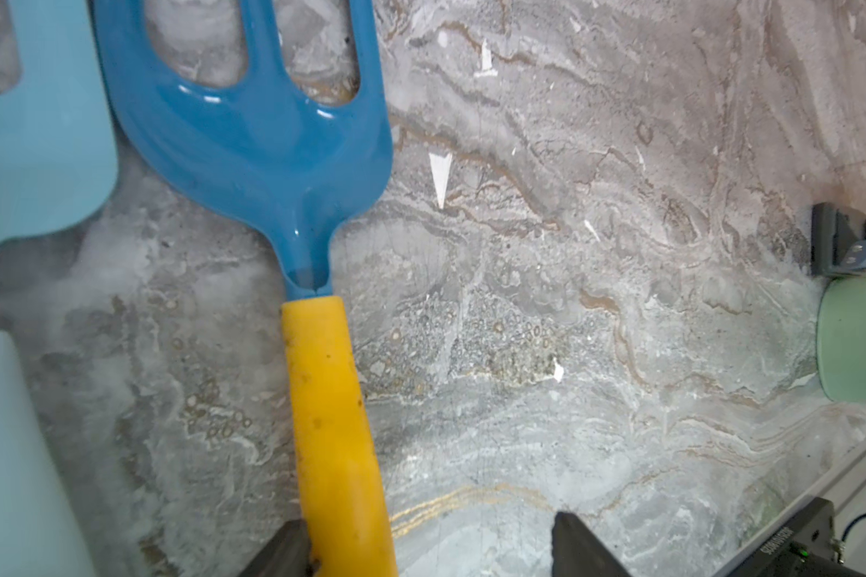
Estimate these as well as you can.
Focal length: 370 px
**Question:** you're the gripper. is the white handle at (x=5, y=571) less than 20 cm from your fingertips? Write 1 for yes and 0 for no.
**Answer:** 1

